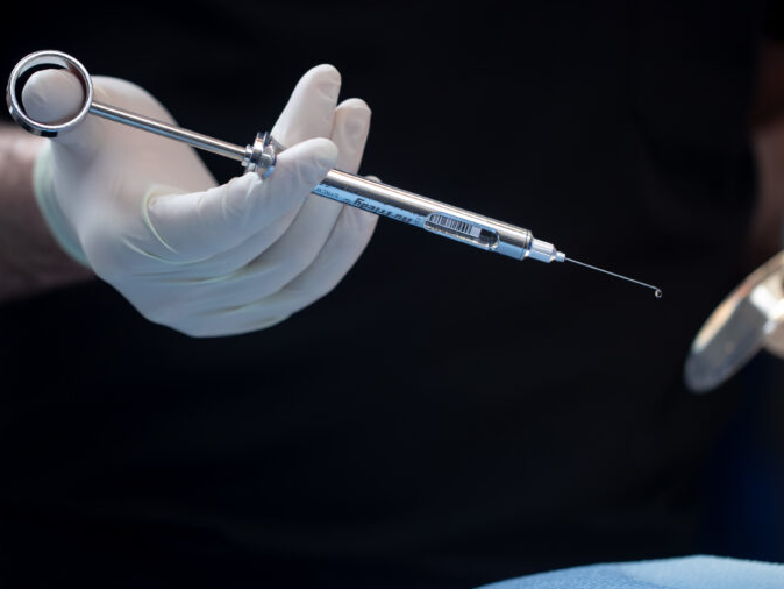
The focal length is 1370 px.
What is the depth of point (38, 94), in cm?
39.6
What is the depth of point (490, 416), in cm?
58.1
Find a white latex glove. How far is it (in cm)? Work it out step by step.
Pixel: (199, 218)
Edges: (34, 177), (368, 236)
Apparent size = √((368 − 34)² + (236 − 177)²) = 339 px
True size ≈ 10.9 cm
Distance from the camera = focal length × true size / apparent size = 1370 × 10.9 / 339 = 44.1 cm
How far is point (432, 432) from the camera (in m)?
0.575
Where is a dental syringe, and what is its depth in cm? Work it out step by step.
Pixel: (329, 185)
Edges: (11, 76), (658, 290)
Apparent size = √((658 − 11)² + (290 − 76)²) = 681 px
True size ≈ 20.5 cm
Distance from the camera = focal length × true size / apparent size = 1370 × 20.5 / 681 = 41.2 cm
